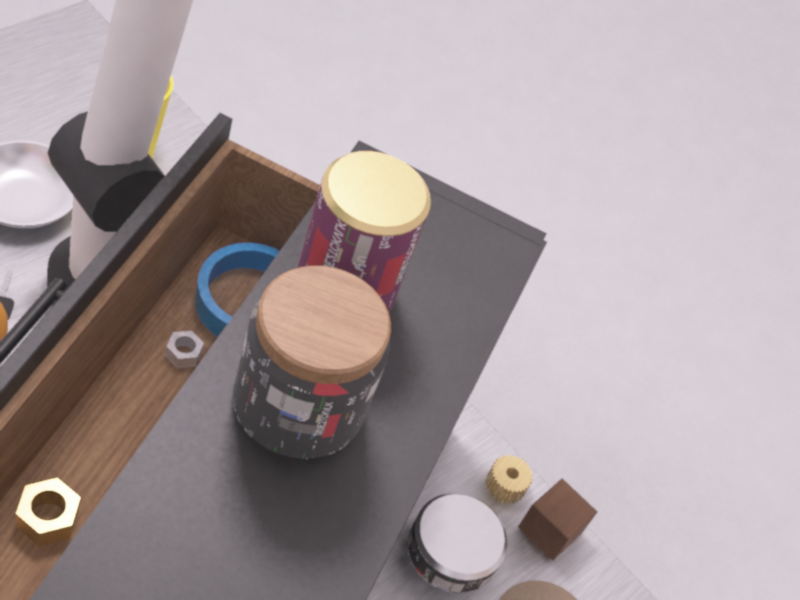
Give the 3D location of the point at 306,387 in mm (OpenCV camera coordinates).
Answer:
(-56, 52, 764)

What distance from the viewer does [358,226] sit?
0.819 m

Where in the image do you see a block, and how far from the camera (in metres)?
[557, 519], 1.143 metres

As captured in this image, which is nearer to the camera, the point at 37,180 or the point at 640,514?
the point at 37,180

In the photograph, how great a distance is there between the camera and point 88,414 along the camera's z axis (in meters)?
0.968

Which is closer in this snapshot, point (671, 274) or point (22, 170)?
point (22, 170)

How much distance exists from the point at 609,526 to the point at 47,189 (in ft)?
3.575

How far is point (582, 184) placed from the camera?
2.460 meters

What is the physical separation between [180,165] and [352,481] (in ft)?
0.998

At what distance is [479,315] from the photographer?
93.9 centimetres

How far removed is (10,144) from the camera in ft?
4.207

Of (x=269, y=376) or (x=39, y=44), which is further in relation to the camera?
(x=39, y=44)

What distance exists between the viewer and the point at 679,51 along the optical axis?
2794 millimetres

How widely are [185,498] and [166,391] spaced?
0.216 m

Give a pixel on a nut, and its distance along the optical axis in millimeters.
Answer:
(184, 341), 1021 millimeters

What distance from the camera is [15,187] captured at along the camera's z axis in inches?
50.41

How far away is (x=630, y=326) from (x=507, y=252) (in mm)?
1323

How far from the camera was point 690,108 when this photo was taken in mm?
2681

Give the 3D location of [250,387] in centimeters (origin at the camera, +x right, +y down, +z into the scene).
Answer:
(-9.3, 5.5, 79.4)
